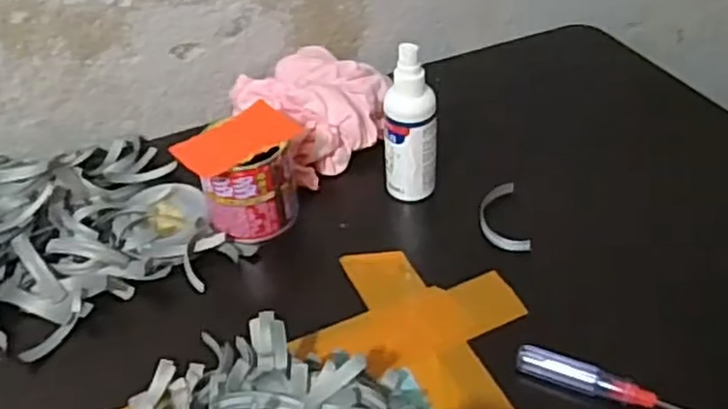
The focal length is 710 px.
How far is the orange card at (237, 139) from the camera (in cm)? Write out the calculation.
Edge pixels: (182, 165), (287, 115)
Real size ≈ 8.2 cm
Apparent size = sqrt((287 - 182)^2 + (165 - 115)^2) = 116 px
Distance = focal length * real size / apparent size = 710 * 8.2 / 116 = 50.2 cm
